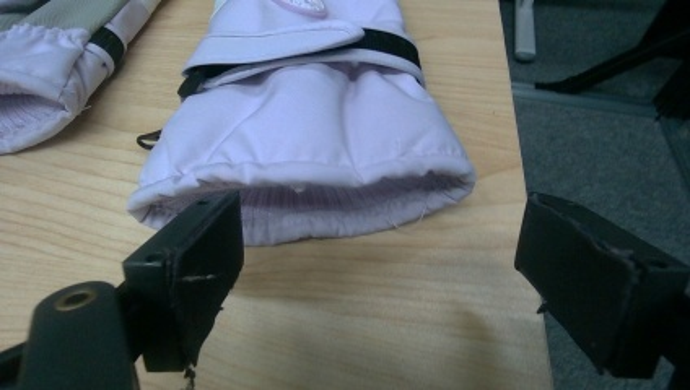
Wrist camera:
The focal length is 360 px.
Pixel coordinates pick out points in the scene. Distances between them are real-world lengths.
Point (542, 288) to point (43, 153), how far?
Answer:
Just about 0.209 metres.
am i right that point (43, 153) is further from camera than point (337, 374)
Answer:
yep
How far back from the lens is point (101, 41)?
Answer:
Roughly 0.188 metres from the viewpoint.
